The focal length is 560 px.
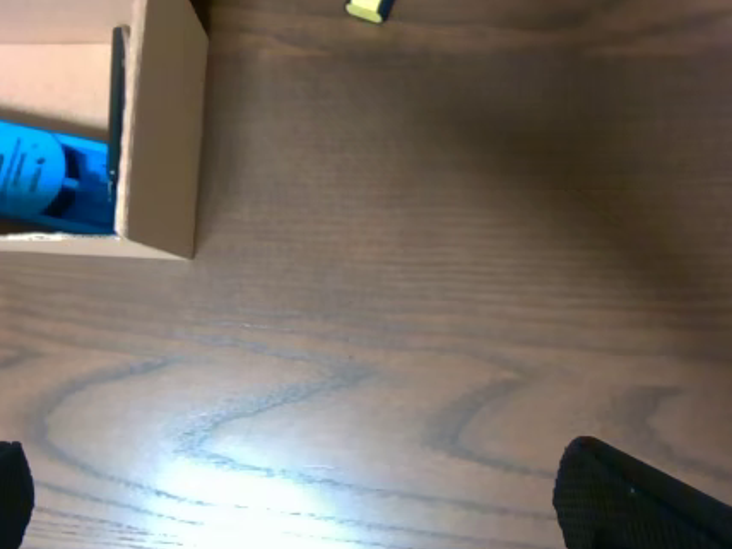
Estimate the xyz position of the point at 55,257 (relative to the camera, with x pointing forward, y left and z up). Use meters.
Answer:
(0.308, 0.184, 0.010)

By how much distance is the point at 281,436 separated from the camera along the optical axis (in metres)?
0.30

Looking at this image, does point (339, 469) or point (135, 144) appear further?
point (339, 469)

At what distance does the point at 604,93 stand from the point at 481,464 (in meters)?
0.21

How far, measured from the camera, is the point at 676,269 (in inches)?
12.52

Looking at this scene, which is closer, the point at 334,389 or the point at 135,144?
the point at 135,144

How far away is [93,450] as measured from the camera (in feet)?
0.99

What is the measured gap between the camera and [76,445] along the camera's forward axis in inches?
11.83

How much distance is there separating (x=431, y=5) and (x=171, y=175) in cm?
17.9

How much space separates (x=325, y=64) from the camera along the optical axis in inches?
12.64

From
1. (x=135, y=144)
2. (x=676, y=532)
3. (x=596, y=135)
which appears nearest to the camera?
(x=676, y=532)

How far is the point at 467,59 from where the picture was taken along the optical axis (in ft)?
1.06

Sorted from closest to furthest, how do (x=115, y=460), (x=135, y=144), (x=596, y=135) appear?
1. (x=135, y=144)
2. (x=115, y=460)
3. (x=596, y=135)

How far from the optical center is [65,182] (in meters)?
0.28

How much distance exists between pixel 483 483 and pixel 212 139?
244mm

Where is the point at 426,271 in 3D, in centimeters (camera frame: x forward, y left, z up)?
(31.4, -3.2, 0.2)

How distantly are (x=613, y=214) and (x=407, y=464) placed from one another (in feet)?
0.57

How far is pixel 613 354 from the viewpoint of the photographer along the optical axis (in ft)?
1.03

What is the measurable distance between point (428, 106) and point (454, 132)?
21mm

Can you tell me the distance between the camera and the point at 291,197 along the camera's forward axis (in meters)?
0.32

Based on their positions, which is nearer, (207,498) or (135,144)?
(135,144)

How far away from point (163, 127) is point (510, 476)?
252mm

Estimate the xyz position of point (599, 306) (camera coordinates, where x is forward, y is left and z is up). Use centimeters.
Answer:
(31.5, -12.3, -1.7)
